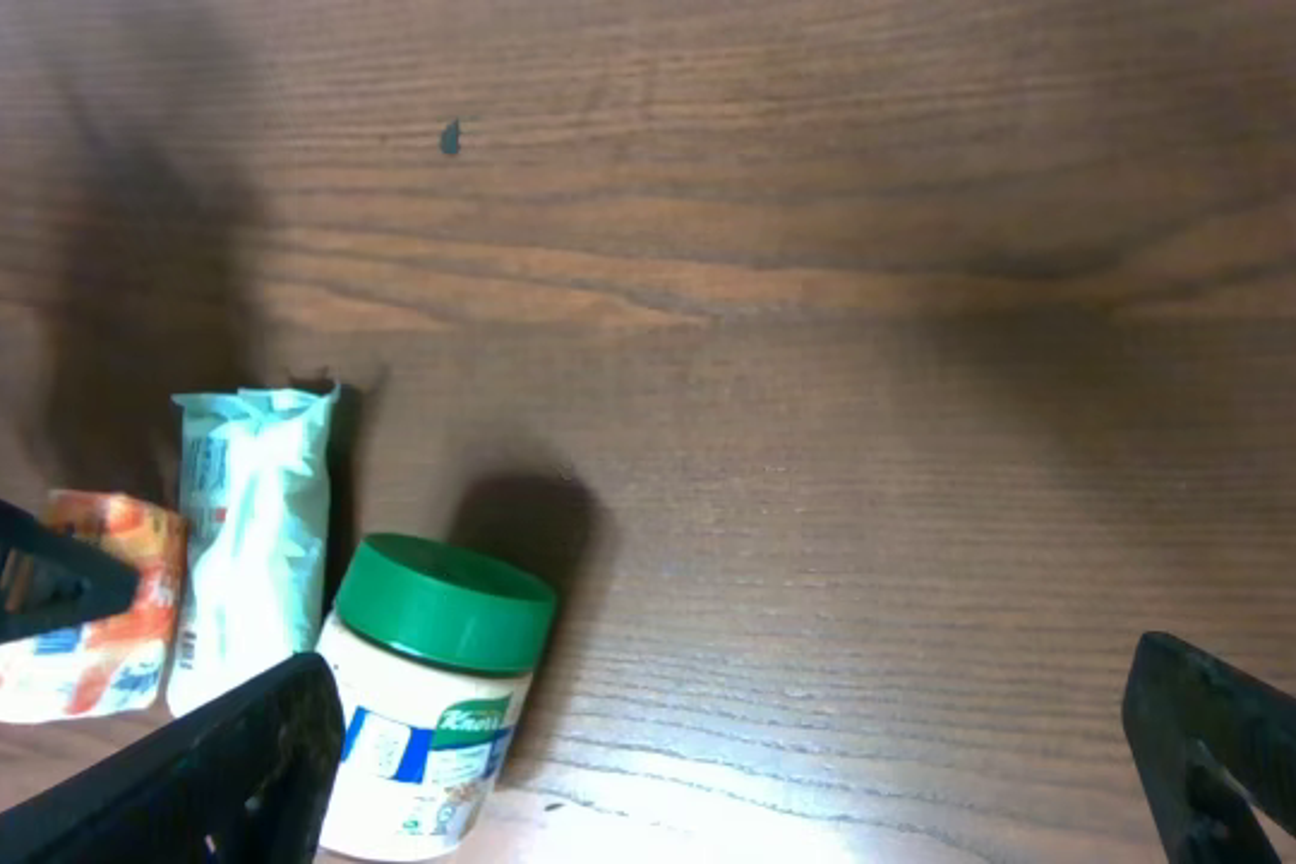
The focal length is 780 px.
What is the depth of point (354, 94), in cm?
34.1
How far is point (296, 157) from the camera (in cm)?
34.2
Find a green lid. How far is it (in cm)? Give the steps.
Pixel: (433, 598)
Edges: (347, 576), (546, 633)
Apparent size = sqrt((546 - 347)^2 + (633 - 576)^2) = 207 px
True size ≈ 6.2 cm
Depth = focal length * true size / apparent size = 780 * 6.2 / 207 = 23.4 cm
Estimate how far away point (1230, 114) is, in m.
0.262
